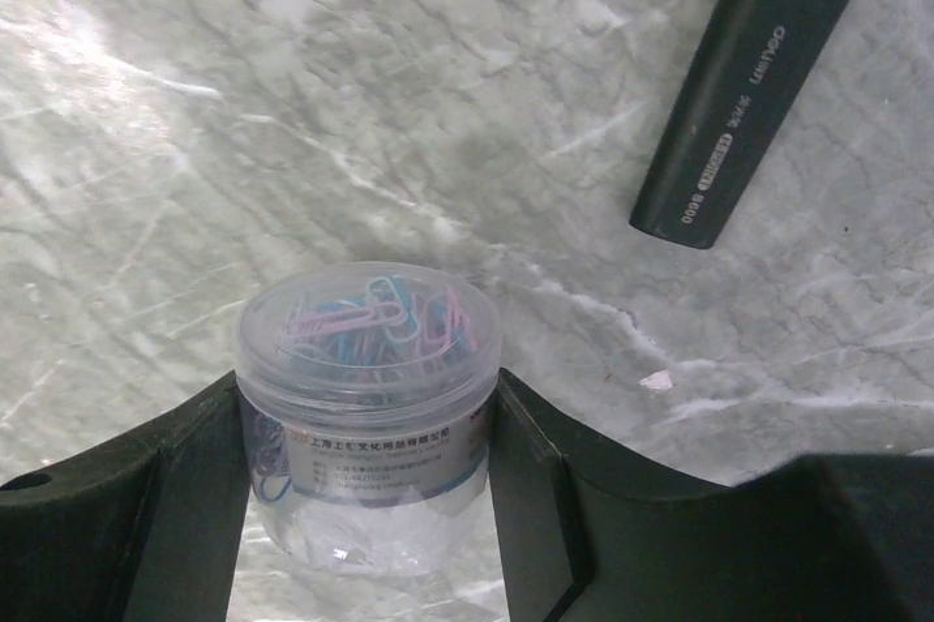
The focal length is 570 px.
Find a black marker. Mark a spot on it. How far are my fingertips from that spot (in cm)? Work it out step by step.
Where the fingertips would meet: at (374, 381), depth ≈ 14.9 cm
Black marker: at (732, 112), depth ≈ 13.5 cm
Forward = object depth - fingertip depth = 13.5 - 14.9 = -1.4 cm
Right of the fingertips ≈ 8.7 cm
Down from the fingertips ≈ -6.6 cm
Straight-line distance = sqrt(forward^2 + right^2 + down^2) = sqrt((-1.4)^2 + 8.7^2 + (-6.6)^2) = 11.0 cm
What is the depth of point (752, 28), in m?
0.129
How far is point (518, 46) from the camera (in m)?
0.144
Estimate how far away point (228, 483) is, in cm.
11.8
